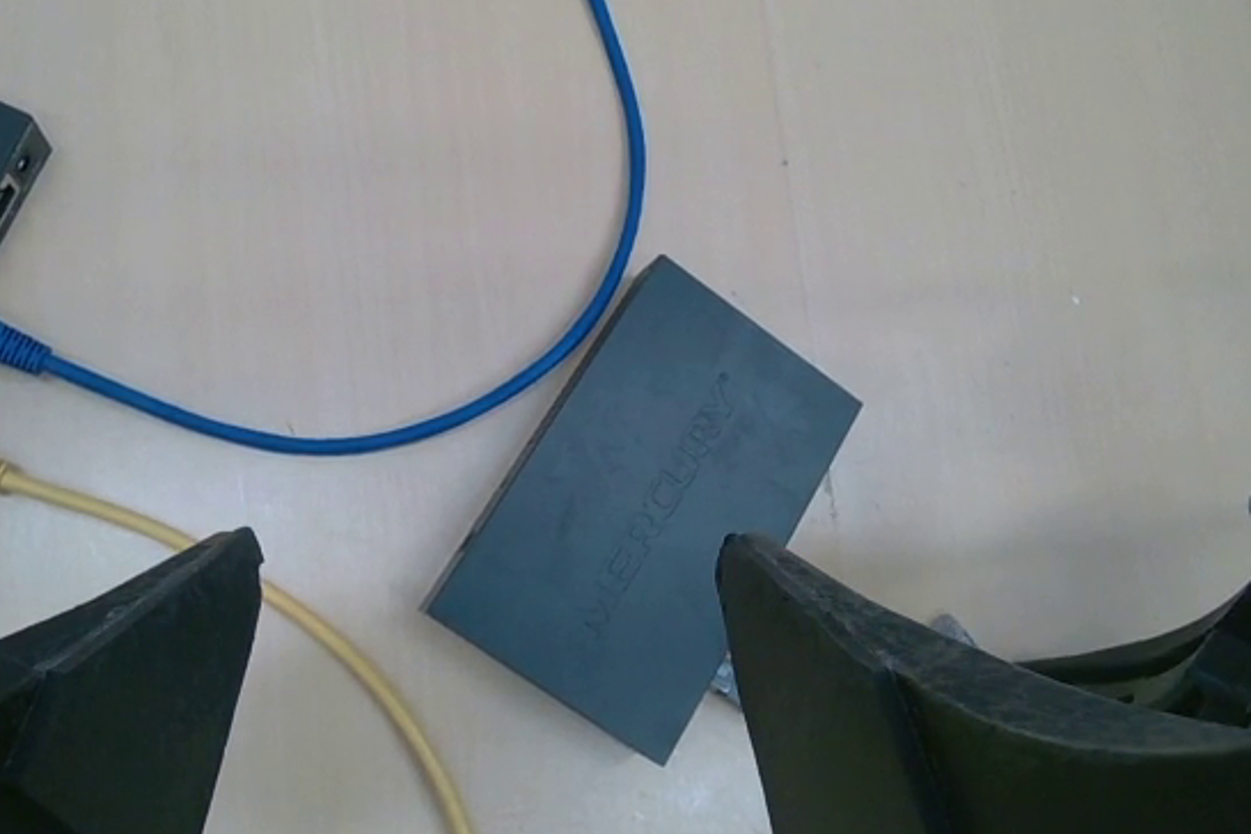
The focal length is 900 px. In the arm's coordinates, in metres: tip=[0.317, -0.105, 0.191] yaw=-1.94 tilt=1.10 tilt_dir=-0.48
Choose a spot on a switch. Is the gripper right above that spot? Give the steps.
Switch: pixel (654, 509)
Spot straight below the gripper: (400, 593)
Error right in the picture ≈ 0.086 m
Error up in the picture ≈ 0.029 m
Picture right, in the arm's axes = (cos(yaw), sin(yaw)) = (cos(-1.94), sin(-1.94)) = (-0.361, -0.933)
Picture up, in the arm's axes = (-sin(yaw), cos(yaw)) = (0.933, -0.361)
Move = error right · picture right + error up · picture up = 0.086 · (-0.361, -0.933) + 0.029 · (0.933, -0.361) = (-0.004, -0.091) m
New position = tip + move = (0.317, -0.105) + (-0.004, -0.091) = (0.313, -0.196) m
Length of the move = √((-0.004)² + (-0.091)²) = 0.091 m
Lined up (within 0.02 m)? 0.091 ≥ 0.02, so no
